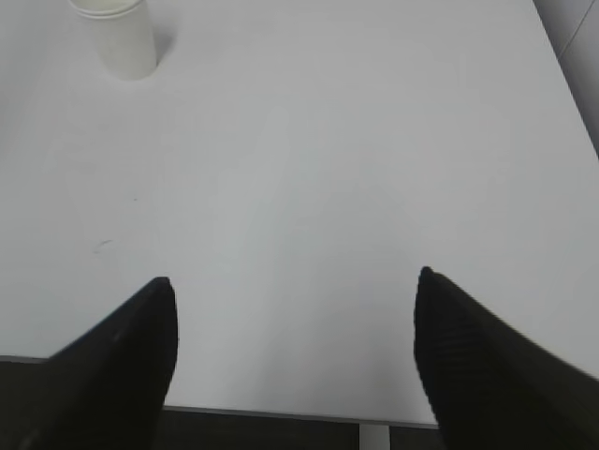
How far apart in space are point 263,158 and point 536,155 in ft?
0.841

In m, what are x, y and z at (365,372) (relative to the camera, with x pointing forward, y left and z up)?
(0.317, -0.044, -0.113)

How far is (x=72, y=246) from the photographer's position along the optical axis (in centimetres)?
36.8

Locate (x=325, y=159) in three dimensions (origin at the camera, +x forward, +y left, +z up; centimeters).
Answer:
(42.5, -2.2, 4.5)

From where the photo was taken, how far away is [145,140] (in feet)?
1.423

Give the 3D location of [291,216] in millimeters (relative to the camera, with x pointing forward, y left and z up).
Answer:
(389, 9, -7)

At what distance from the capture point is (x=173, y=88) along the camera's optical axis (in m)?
0.475

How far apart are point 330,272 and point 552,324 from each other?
167mm

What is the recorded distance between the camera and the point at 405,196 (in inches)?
15.87

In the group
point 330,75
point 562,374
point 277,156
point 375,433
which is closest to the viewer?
point 562,374

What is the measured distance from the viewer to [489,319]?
9.1 centimetres

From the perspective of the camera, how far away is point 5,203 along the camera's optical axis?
15.31 inches

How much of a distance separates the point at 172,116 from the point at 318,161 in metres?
0.153

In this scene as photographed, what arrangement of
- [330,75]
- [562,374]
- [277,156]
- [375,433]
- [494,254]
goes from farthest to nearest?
[330,75]
[277,156]
[494,254]
[375,433]
[562,374]

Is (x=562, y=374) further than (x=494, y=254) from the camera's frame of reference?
No

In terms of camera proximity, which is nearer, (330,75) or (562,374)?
(562,374)

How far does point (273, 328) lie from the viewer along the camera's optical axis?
1.093 feet

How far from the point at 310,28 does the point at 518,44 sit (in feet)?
0.787

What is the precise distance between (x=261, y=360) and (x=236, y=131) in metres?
0.220

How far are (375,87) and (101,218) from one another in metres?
0.296

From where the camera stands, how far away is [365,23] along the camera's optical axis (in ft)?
1.793

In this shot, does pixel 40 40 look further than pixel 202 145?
Yes

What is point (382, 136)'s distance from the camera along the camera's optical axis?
44.4 centimetres
